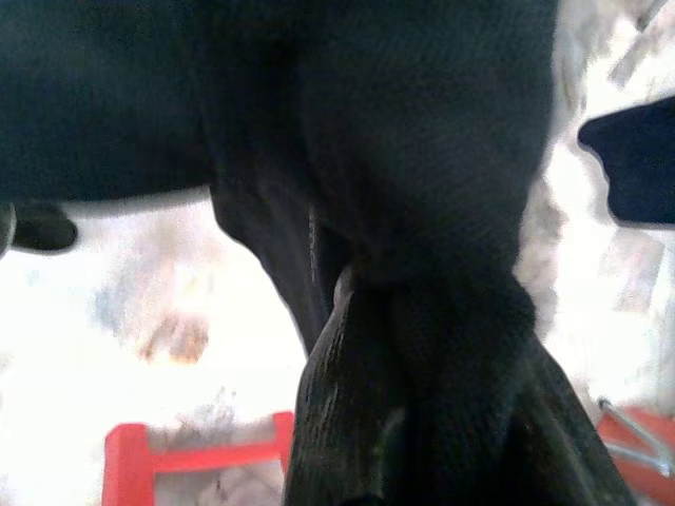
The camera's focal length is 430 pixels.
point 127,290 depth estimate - 26.4 in.
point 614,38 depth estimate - 41.0 in.
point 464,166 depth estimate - 2.2 in.
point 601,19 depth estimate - 39.9 in.
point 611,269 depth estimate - 45.0 in.
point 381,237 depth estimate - 2.5 in.
